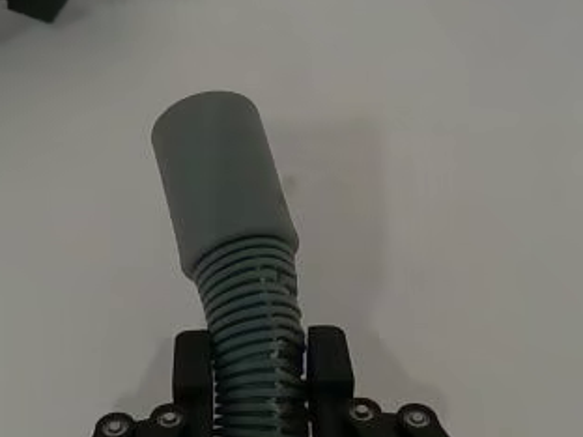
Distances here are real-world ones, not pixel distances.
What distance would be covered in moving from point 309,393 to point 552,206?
110 millimetres

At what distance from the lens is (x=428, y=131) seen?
24.3cm

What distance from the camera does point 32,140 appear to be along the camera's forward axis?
240 millimetres

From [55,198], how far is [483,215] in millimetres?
133

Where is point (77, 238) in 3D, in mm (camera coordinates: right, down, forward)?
(-66, 6, 224)

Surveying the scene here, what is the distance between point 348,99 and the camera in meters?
0.25

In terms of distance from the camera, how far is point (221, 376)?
16.3 cm

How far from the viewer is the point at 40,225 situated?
226mm

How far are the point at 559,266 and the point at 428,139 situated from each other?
0.06 meters

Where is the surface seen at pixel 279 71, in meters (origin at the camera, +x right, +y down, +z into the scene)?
(-0.005, -0.049, 0.254)

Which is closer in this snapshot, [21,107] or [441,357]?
[441,357]

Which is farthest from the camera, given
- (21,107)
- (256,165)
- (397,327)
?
(21,107)

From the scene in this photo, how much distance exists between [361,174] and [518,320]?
0.211 ft

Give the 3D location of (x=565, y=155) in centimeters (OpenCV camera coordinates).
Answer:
(8.5, -1.9, 23.9)

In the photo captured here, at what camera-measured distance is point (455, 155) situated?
239mm

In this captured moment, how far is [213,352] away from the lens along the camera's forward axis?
0.542 feet

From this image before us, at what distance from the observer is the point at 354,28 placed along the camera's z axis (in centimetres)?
26.2

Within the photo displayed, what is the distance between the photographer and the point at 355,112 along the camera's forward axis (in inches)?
9.69

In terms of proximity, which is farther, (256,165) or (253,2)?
(253,2)

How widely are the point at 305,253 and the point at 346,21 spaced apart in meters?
0.09

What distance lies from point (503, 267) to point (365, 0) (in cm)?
10.9

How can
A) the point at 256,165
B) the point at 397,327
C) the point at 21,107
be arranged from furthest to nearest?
the point at 21,107 → the point at 397,327 → the point at 256,165

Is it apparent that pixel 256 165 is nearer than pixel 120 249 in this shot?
Yes
